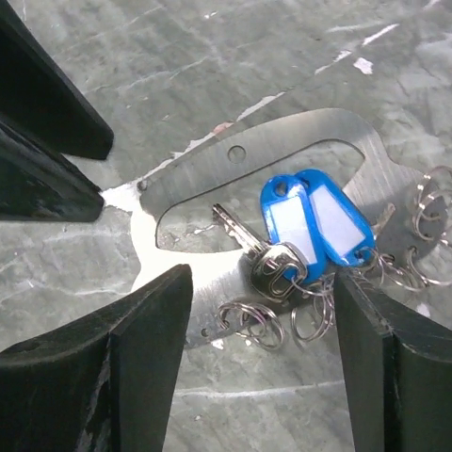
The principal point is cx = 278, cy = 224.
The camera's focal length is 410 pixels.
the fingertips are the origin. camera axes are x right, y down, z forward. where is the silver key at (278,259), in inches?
(0.2, -0.1, 1.3)

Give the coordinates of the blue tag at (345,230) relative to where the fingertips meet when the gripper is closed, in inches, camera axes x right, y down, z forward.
(1.4, -0.6, 1.1)

